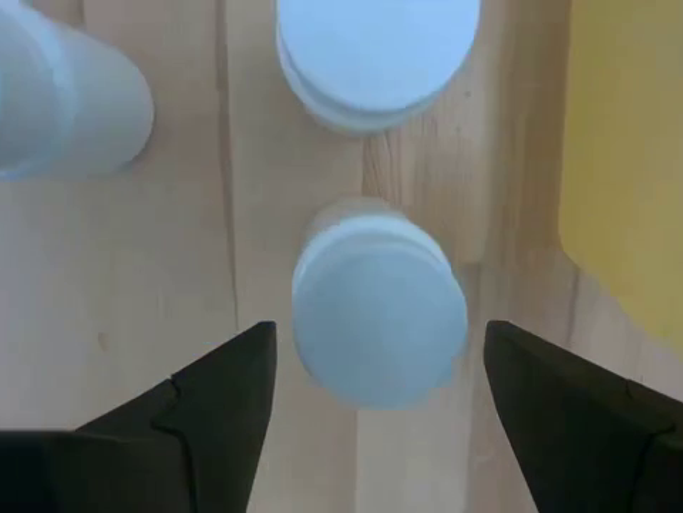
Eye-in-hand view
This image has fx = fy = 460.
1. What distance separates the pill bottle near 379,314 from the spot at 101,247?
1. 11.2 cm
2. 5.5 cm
1
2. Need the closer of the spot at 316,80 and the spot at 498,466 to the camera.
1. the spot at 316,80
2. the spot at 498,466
1
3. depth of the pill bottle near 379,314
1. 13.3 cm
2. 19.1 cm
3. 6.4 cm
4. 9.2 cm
4
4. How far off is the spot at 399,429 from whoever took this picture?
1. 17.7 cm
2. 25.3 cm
1
